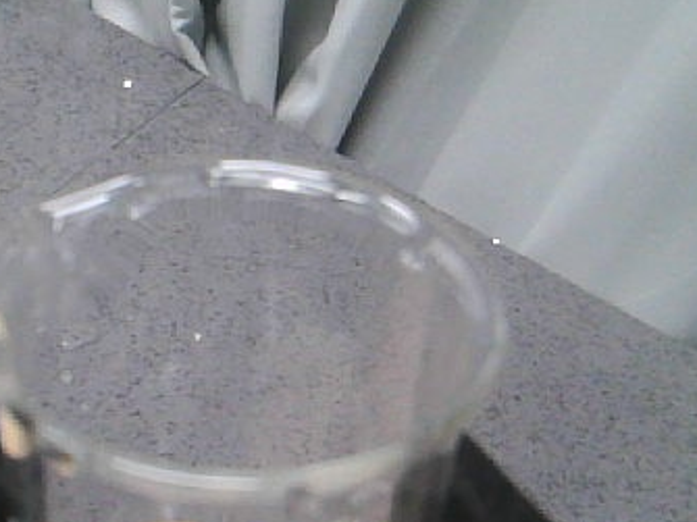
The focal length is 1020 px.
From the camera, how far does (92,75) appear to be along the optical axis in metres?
0.525

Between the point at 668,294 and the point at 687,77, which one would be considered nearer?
the point at 687,77

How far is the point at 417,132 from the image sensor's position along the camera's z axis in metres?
0.578

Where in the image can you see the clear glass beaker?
(234, 379)

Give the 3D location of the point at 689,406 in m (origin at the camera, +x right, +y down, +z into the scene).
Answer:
(0.161, 0.069, 0.515)

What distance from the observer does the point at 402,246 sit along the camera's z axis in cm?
11.2

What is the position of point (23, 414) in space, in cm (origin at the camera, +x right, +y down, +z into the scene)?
(-2.9, 1.4, 8.9)

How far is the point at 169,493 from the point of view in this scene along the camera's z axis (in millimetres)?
83

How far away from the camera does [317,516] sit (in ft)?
0.298

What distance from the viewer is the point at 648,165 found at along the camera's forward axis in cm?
51.4

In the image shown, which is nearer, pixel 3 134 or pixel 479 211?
pixel 3 134

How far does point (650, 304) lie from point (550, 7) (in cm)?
16.2

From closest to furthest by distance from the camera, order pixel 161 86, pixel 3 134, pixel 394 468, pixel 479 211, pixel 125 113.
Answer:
pixel 394 468, pixel 3 134, pixel 125 113, pixel 161 86, pixel 479 211

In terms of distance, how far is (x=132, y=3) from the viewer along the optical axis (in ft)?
1.873

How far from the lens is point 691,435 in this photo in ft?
1.629

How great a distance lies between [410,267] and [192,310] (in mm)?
26

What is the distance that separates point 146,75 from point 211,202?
0.454 metres

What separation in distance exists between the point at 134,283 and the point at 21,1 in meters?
0.490
